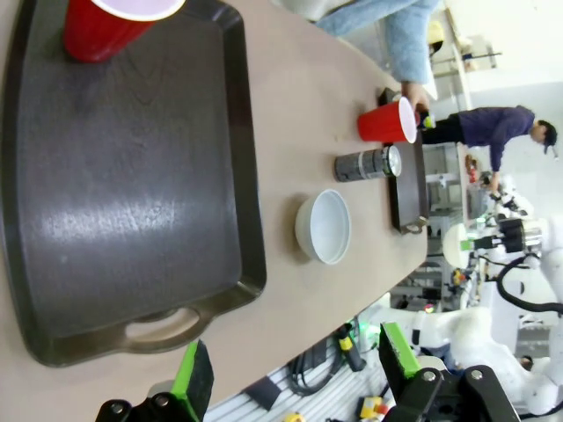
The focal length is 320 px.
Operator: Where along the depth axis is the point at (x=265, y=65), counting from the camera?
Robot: 42.9 cm
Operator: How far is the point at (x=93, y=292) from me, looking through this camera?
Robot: 26.1 cm
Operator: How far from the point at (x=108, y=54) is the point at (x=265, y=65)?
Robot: 24.5 cm
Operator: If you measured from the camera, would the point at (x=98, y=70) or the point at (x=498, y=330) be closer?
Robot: The point at (x=98, y=70)
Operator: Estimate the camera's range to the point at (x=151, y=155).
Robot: 30.8 cm
